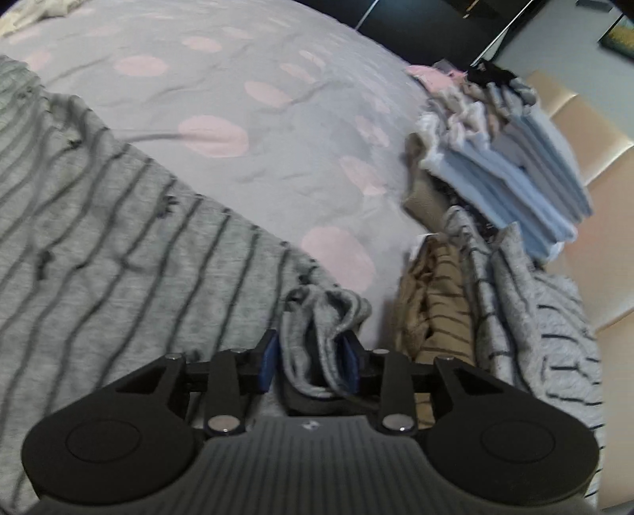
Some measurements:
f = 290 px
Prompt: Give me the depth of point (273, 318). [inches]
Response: About 6.9 in.

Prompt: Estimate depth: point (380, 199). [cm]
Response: I'd say 32.9 cm.

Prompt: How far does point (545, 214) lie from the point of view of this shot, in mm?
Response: It's about 280 mm away.

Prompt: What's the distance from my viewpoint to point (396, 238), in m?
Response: Depth: 0.304 m.

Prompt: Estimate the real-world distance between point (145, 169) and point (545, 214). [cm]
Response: Roughly 42.8 cm.

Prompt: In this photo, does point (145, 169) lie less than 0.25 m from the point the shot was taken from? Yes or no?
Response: yes

